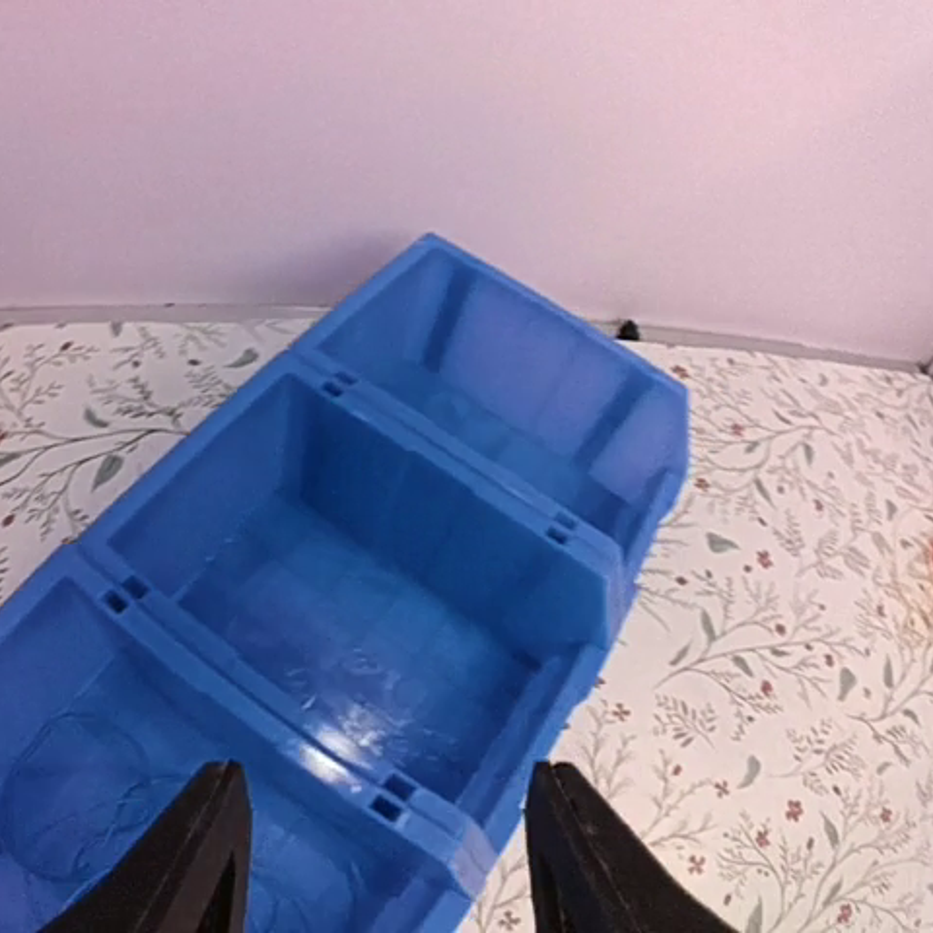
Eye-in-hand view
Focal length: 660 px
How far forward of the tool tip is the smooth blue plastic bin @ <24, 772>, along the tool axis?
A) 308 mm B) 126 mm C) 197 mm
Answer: B) 126 mm
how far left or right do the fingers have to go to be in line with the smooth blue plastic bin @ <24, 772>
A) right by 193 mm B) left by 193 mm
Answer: B) left by 193 mm
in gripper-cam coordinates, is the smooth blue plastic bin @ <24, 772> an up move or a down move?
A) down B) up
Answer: A) down
